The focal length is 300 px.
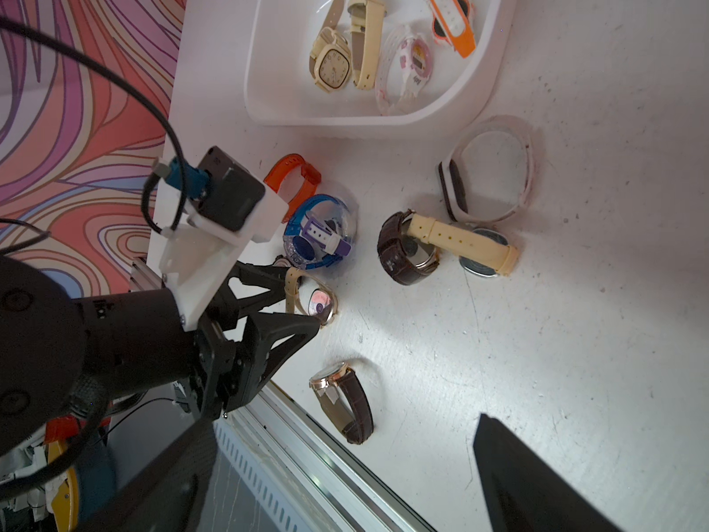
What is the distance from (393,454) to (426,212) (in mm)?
204

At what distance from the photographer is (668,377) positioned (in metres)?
0.17

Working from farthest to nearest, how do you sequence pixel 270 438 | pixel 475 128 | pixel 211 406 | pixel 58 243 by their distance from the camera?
1. pixel 58 243
2. pixel 270 438
3. pixel 475 128
4. pixel 211 406

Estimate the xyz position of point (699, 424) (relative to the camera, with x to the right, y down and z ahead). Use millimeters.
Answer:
(186, 79, 163)

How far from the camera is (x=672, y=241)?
0.565 ft

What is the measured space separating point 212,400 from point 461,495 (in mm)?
199

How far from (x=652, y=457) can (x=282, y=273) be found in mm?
298

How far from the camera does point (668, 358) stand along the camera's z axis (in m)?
0.17

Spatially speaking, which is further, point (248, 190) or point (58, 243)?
point (58, 243)

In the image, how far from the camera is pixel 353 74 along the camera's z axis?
0.988ft

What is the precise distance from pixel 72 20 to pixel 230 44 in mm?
282

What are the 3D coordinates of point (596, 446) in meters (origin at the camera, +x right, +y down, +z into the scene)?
(0.151, 0.105, 0.188)

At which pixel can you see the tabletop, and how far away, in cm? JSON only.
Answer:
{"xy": [628, 322], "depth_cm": 18.2}

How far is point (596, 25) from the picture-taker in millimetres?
196

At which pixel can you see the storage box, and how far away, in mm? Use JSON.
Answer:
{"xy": [255, 83], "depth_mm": 327}

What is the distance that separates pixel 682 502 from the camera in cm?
16.6

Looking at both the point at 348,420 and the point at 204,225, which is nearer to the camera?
the point at 204,225

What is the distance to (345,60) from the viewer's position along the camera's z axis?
1.007 ft

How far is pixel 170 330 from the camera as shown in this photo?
18.2 centimetres
